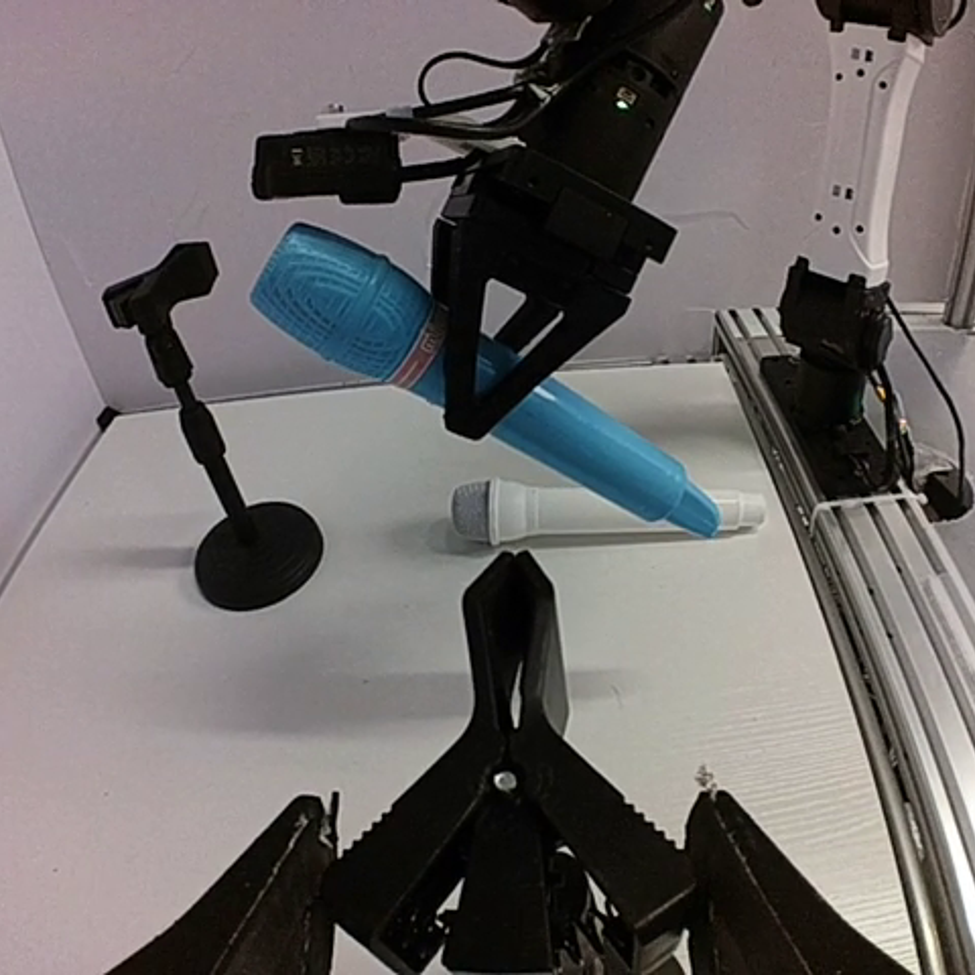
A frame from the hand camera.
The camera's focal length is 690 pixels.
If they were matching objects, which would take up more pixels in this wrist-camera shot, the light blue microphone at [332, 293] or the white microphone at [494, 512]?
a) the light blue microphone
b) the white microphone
a) the light blue microphone
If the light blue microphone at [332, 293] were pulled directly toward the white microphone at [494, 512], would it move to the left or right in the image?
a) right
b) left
a) right
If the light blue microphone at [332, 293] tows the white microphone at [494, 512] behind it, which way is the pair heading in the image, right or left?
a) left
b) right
a) left
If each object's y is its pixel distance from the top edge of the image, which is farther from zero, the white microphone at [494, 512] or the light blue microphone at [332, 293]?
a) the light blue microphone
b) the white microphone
b) the white microphone
